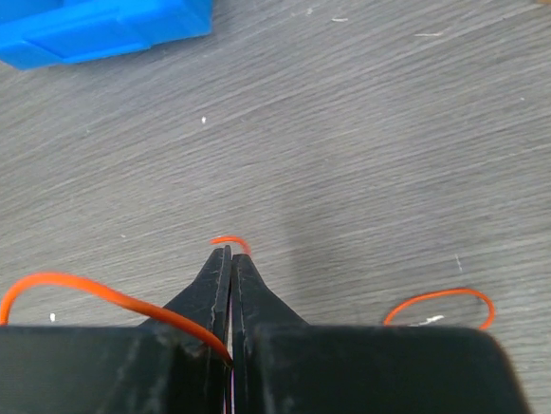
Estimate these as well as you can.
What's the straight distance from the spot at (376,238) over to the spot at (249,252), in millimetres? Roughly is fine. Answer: 70
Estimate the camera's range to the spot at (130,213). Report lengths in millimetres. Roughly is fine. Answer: 262
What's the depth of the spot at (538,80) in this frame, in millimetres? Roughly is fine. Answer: 199
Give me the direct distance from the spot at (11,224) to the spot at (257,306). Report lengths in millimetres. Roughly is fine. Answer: 283
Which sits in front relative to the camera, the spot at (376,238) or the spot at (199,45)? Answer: spot at (376,238)
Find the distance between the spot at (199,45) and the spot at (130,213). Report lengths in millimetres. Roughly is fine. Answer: 117
